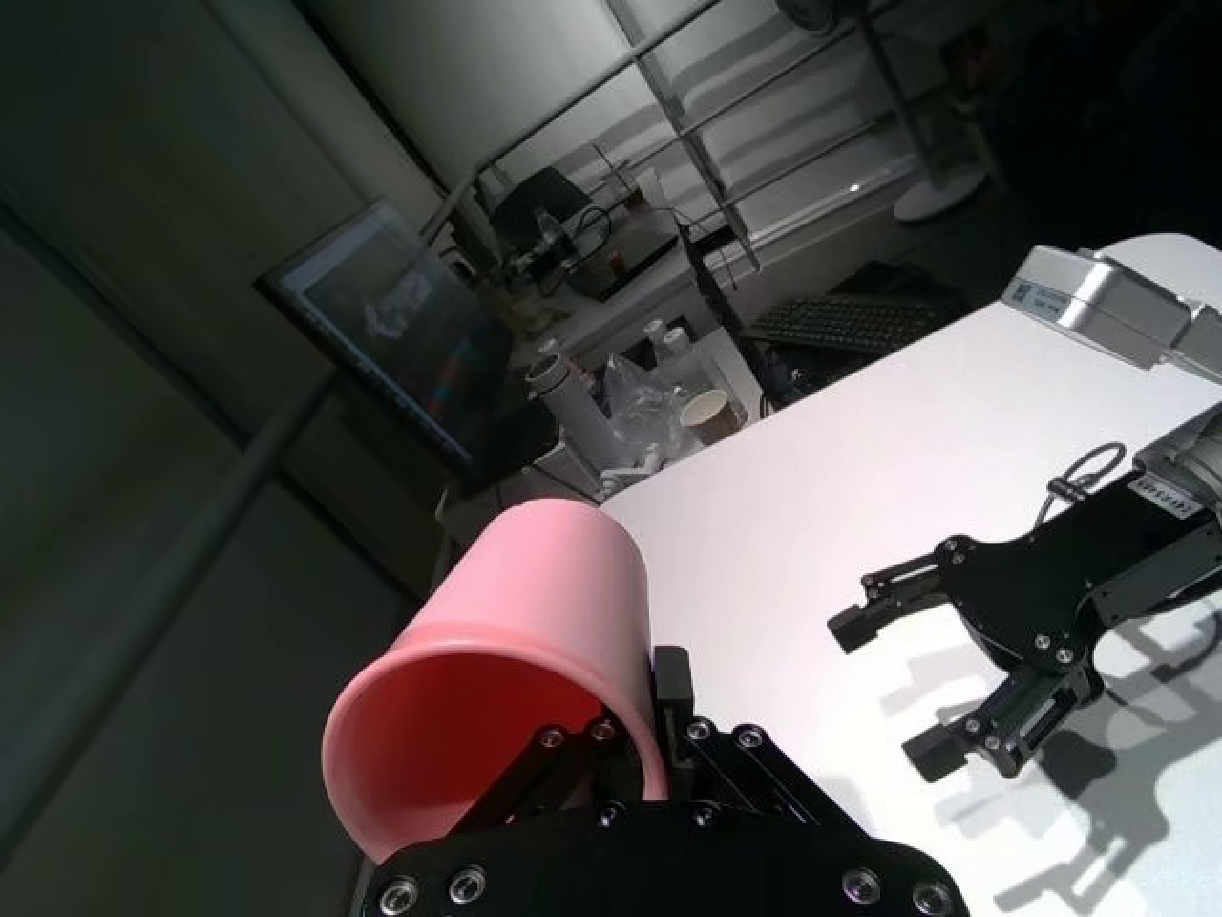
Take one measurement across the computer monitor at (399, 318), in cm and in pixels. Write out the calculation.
Physical size: about 35.9 cm
Edges: (316, 240), (494, 408)
Size in pixels = sqrt((494 - 316)^2 + (408 - 240)^2) = 245 px
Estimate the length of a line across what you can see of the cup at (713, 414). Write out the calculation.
Physical size: about 7.1 cm
Edges: (685, 429), (731, 406)
Size in pixels = sqrt((731 - 685)^2 + (429 - 406)^2) = 51 px
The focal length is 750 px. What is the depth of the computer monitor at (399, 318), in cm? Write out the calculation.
Distance from the camera = focal length * physical size / size in pixels = 750 * 35.9 / 245 = 109.9 cm
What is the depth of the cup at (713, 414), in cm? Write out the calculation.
Distance from the camera = focal length * physical size / size in pixels = 750 * 7.1 / 51 = 104.4 cm
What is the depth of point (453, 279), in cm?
145.2
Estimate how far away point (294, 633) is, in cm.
114.9
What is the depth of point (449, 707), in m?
0.18
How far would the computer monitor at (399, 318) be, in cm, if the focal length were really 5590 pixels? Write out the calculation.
Distance from the camera = focal length * physical size / size in pixels = 5590 * 35.9 / 245 = 819.1 cm
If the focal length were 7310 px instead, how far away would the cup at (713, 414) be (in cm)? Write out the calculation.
Distance from the camera = focal length * physical size / size in pixels = 7310 * 7.1 / 51 = 1017.7 cm
